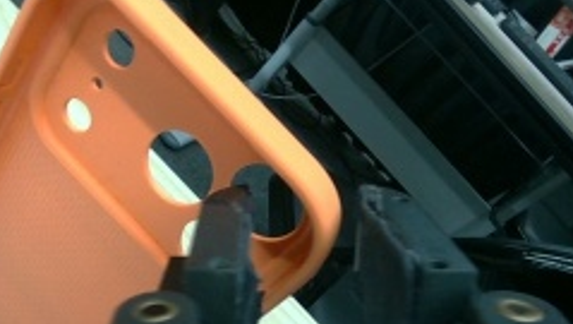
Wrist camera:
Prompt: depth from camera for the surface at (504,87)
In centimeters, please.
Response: The camera is 84.9 centimeters from the surface at (504,87).

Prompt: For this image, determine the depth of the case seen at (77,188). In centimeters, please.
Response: That's 11.1 centimeters.

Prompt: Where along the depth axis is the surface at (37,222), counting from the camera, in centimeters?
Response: Roughly 12.1 centimeters.

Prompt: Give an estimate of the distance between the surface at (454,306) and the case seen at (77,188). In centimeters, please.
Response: The distance is about 8.0 centimeters.

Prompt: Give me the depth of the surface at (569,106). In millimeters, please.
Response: Depth: 1082 millimeters.

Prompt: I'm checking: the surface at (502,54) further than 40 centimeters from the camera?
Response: yes

